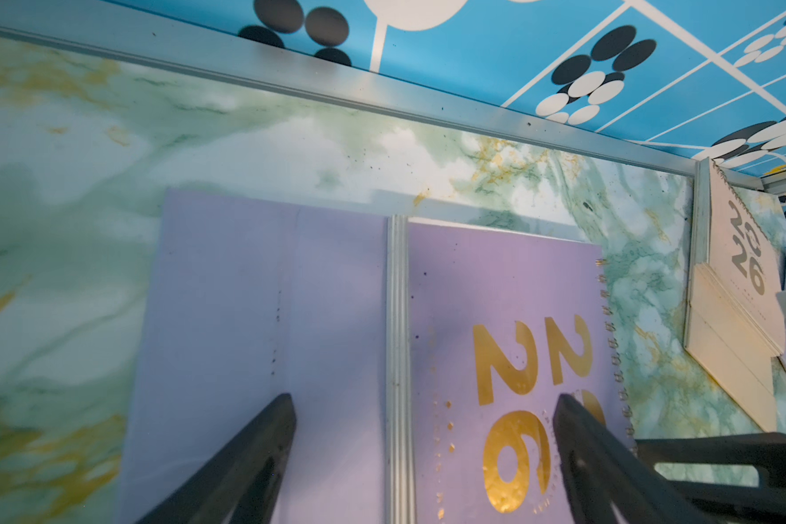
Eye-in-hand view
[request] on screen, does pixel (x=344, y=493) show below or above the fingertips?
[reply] In the picture, pixel (x=344, y=493) is below the fingertips.
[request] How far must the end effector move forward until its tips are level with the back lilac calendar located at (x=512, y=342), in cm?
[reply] Roughly 4.3 centimeters ahead of the tips.
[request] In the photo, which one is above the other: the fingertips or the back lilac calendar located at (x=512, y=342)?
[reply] The back lilac calendar located at (x=512, y=342) appears above the fingertips in the photo.
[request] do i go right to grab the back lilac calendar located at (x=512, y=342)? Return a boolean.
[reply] true
